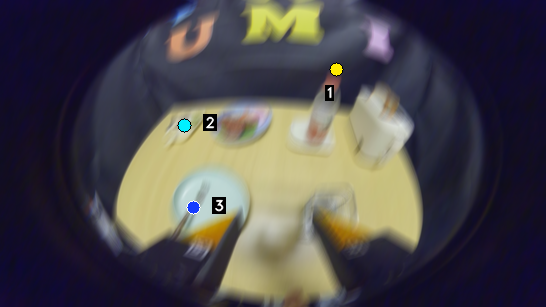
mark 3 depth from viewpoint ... 10.5 inches
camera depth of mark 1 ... 18.1 inches
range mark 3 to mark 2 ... 15.3 inches
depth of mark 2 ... 18.1 inches
